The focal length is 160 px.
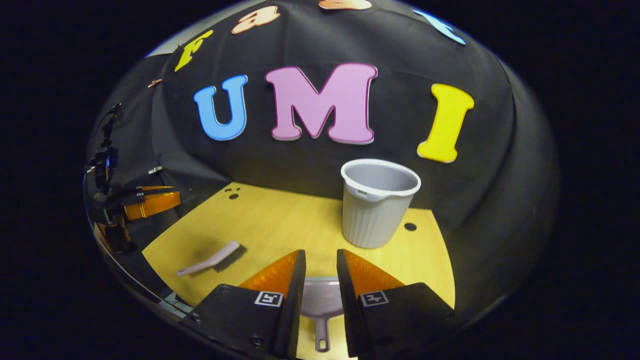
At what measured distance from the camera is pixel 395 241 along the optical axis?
1.471 ft

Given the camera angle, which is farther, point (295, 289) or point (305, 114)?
point (305, 114)

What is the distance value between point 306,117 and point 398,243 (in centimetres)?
53.9

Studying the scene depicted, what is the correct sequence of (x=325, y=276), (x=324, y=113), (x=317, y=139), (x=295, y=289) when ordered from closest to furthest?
1. (x=295, y=289)
2. (x=325, y=276)
3. (x=324, y=113)
4. (x=317, y=139)

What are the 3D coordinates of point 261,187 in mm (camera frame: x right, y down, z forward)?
(-298, 18, 758)

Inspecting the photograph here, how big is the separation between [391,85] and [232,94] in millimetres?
518

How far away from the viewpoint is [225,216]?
0.568m

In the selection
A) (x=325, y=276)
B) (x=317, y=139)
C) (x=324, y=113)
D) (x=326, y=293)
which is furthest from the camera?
(x=317, y=139)

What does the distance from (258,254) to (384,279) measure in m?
0.435

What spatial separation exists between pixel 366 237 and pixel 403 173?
0.830 feet

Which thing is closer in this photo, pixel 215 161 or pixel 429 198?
pixel 429 198

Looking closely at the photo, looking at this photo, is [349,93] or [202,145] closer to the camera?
[349,93]

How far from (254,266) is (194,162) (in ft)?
2.468

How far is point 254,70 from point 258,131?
0.851 ft

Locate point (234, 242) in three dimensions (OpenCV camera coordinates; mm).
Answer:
(-252, 193, 390)

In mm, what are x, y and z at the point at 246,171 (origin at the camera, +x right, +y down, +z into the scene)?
(-348, -68, 689)

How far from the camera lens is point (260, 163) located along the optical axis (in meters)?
0.637

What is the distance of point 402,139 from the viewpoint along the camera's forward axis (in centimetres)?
43.2

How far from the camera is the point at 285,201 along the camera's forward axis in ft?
2.222

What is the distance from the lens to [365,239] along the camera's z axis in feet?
1.367

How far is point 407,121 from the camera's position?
0.388 m

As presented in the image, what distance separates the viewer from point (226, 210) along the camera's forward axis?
60.4 centimetres

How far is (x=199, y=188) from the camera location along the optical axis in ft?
2.369
